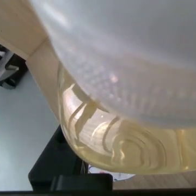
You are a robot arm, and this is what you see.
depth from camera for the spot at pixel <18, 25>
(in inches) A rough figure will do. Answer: 23
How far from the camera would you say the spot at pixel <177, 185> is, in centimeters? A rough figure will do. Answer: 26
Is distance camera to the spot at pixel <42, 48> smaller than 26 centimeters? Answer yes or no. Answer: no
